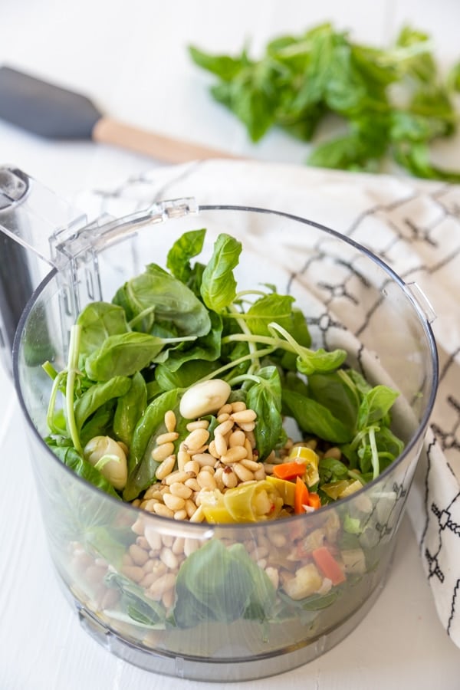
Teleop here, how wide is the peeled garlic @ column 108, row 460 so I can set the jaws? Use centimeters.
1.6 cm
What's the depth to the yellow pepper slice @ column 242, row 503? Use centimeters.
53.4 cm
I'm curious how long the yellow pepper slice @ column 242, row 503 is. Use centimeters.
3.3 cm
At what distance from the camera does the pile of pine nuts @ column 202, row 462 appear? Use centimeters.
56.7 cm
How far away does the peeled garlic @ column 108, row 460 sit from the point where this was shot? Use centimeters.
56.4 cm
